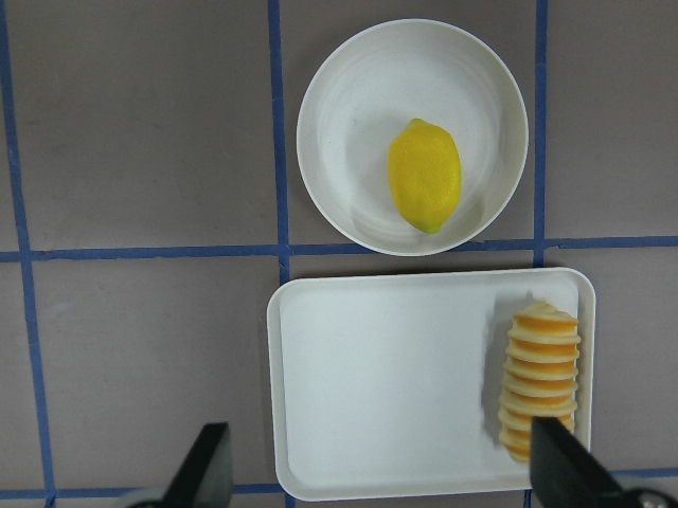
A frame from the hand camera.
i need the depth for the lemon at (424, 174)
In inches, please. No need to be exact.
Approx. 15 inches.
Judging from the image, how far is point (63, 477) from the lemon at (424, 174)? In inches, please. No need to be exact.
Approx. 18 inches.
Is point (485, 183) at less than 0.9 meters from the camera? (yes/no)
Yes.
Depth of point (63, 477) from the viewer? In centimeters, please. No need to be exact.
Approx. 48 centimeters.
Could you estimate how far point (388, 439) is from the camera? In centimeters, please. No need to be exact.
Approx. 48 centimeters.
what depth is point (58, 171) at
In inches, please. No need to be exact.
Approx. 17 inches.
